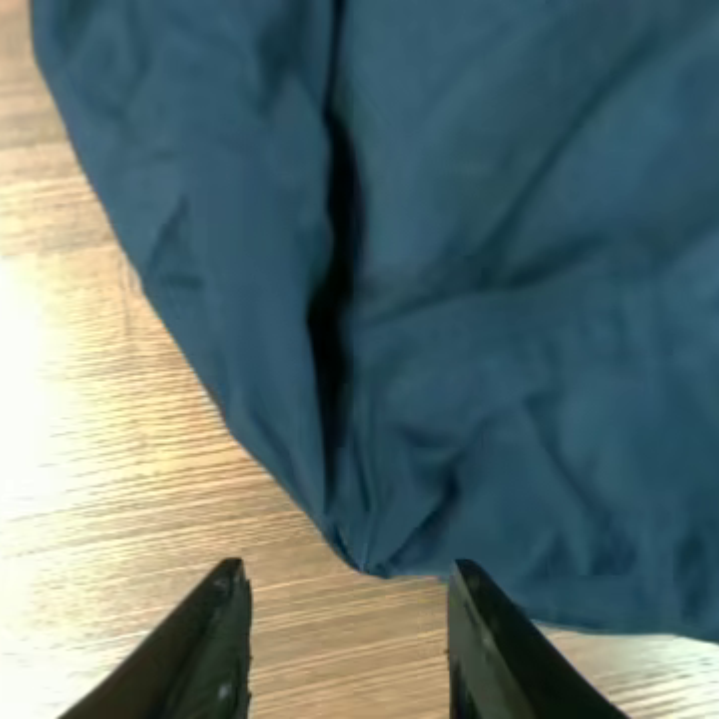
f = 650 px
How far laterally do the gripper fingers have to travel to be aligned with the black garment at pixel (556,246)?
For the black garment at pixel (556,246): 8.6 centimetres to the right.

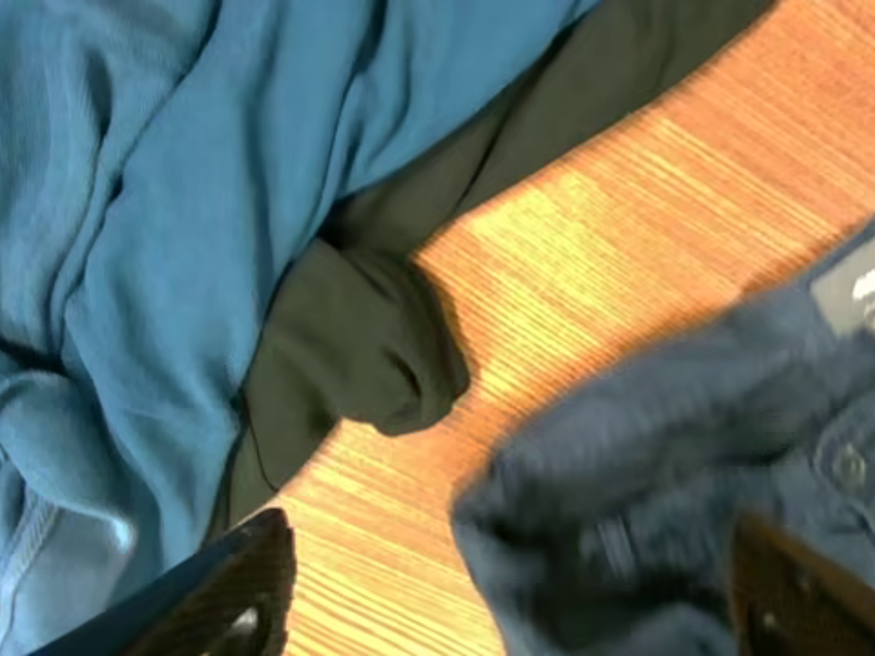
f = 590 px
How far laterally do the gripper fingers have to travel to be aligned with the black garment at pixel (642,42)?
For the black garment at pixel (642,42): 4.5 centimetres to the right.

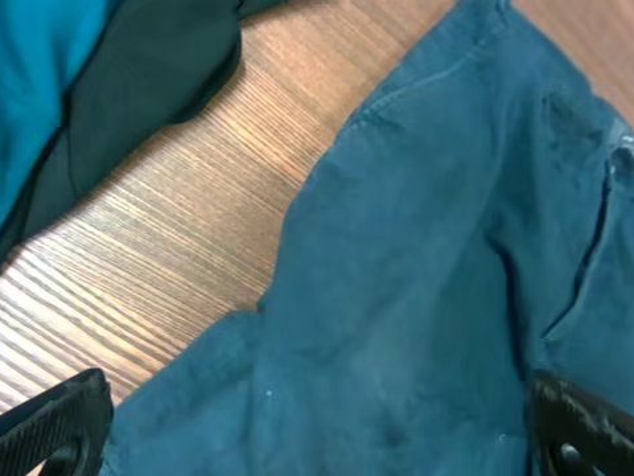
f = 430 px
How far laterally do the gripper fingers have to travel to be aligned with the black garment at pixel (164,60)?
For the black garment at pixel (164,60): 8.2 centimetres to the left.

